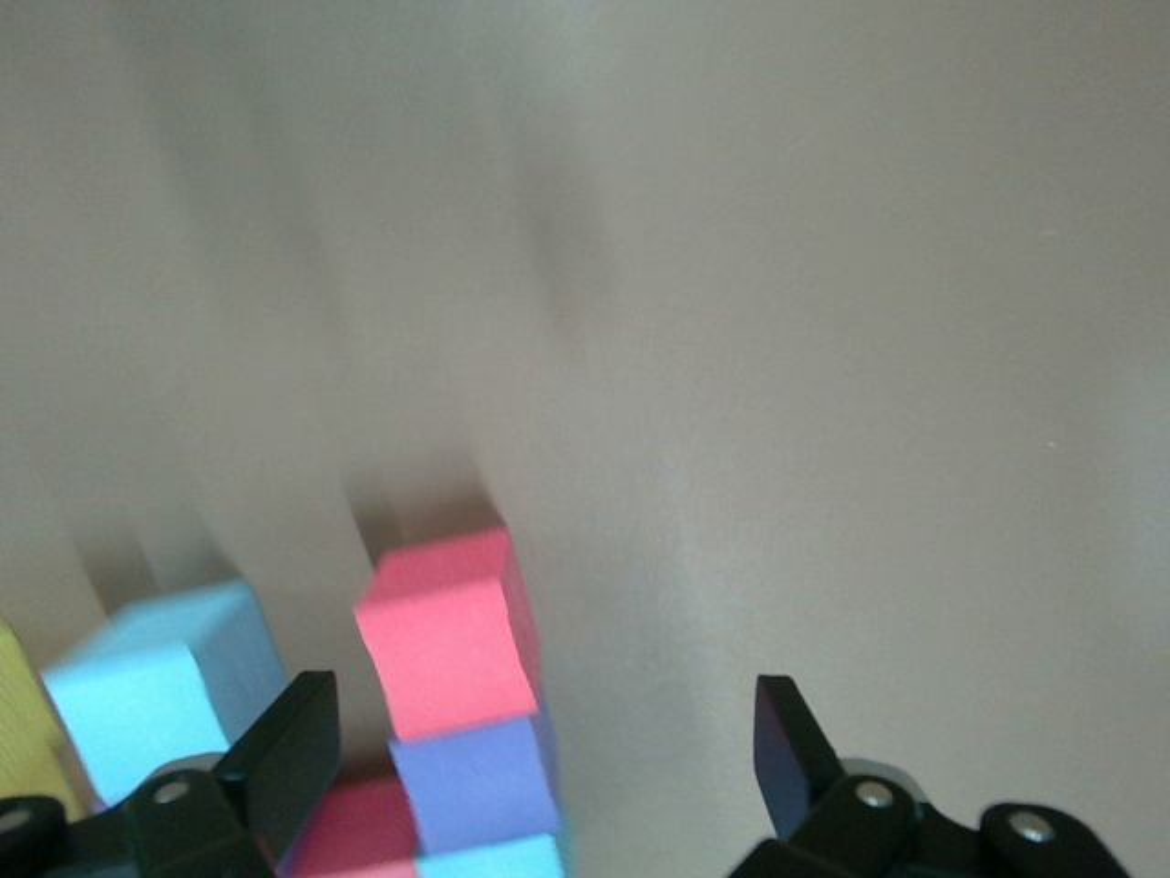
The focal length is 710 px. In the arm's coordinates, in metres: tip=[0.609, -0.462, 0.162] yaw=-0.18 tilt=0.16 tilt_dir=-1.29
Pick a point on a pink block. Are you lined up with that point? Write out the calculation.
Pink block: pixel (445, 613)
Where the gripper would land: (542, 497)
Offset right in the image ≈ -0.039 m
Offset up in the image ≈ -0.027 m
Image right, in the arm's axes = (cos(yaw), sin(yaw)) = (cos(-0.18), sin(-0.18)) = (0.984, -0.179)
Image up, in the arm's axes = (-sin(yaw), cos(yaw)) = (0.179, 0.984)
Move = offset right · image right + offset up · image up = -0.039 · (0.984, -0.179) + (-0.027) · (0.179, 0.984) = (-0.043, -0.020) m
Goal = tip + move = (0.609, -0.462) + (-0.043, -0.020) = (0.566, -0.482) m
Distance to move = √((-0.043)² + (-0.020)²) = 0.047 m
Lined up (within 0.02 m)? 0.047 ≥ 0.02, so no
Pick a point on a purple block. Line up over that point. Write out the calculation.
Purple block: pixel (481, 785)
Where the gripper would land: (542, 497)
Offset right in the image ≈ -0.030 m
Offset up in the image ≈ -0.105 m
Image right, in the arm's axes = (cos(yaw), sin(yaw)) = (cos(-0.18), sin(-0.18)) = (0.984, -0.179)
Image up, in the arm's axes = (-sin(yaw), cos(yaw)) = (0.179, 0.984)
Move = offset right · image right + offset up · image up = -0.030 · (0.984, -0.179) + (-0.105) · (0.179, 0.984) = (-0.048, -0.098) m
Goal = tip + move = (0.609, -0.462) + (-0.048, -0.098) = (0.561, -0.560) m
Distance to move = √((-0.048)² + (-0.098)²) = 0.109 m
Lined up before moving (within 0.02 m)? 0.109 ≥ 0.02, so no
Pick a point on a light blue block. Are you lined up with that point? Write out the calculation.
Light blue block: pixel (180, 672)
Where the gripper would land: (542, 497)
Offset right in the image ≈ -0.145 m
Offset up in the image ≈ -0.049 m
Image right, in the arm's axes = (cos(yaw), sin(yaw)) = (cos(-0.18), sin(-0.18)) = (0.984, -0.179)
Image up, in the arm's axes = (-sin(yaw), cos(yaw)) = (0.179, 0.984)
Move = offset right · image right + offset up · image up = -0.145 · (0.984, -0.179) + (-0.049) · (0.179, 0.984) = (-0.151, -0.022) m
Goal = tip + move = (0.609, -0.462) + (-0.151, -0.022) = (0.458, -0.484) m
Distance to move = √((-0.151)² + (-0.022)²) = 0.153 m
Lined up (within 0.02 m)? 0.153 ≥ 0.02, so no
